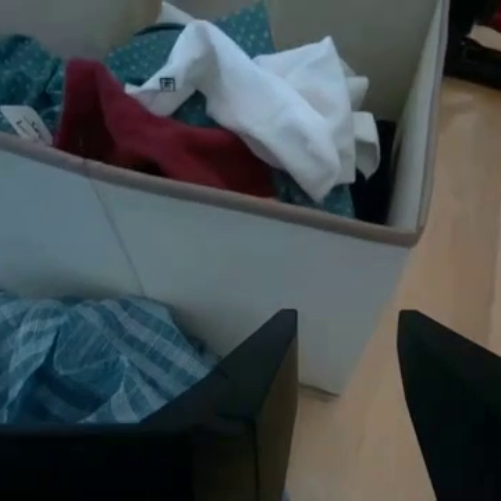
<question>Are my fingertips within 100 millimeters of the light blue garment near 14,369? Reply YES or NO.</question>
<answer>NO</answer>
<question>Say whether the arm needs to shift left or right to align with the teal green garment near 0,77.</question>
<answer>left</answer>
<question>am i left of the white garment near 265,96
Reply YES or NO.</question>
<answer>NO</answer>
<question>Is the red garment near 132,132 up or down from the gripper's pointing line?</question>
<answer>up</answer>
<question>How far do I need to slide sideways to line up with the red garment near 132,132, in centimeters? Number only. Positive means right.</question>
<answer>-10.0</answer>
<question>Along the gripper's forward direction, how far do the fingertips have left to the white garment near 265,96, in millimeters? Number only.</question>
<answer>171</answer>
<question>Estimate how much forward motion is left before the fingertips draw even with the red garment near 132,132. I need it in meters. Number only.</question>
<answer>0.138</answer>
